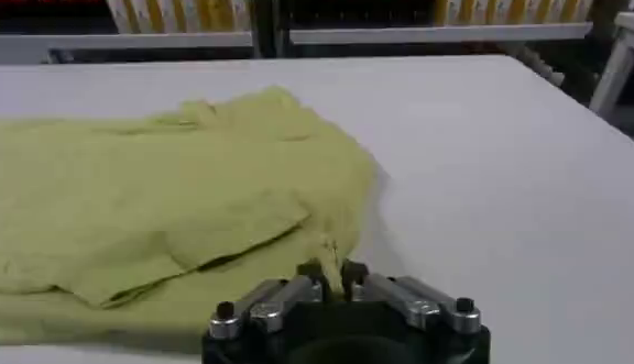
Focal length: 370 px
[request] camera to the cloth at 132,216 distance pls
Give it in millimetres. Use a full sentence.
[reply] The cloth at 132,216 sits 303 mm from the camera.
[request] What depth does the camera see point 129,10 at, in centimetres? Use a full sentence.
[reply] From where the picture was taken, point 129,10 is about 111.6 cm away.
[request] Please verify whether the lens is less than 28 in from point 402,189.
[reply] Yes.
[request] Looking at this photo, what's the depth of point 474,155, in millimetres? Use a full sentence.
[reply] Seen from the camera, point 474,155 lies at a depth of 385 mm.
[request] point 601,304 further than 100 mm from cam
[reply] Yes.
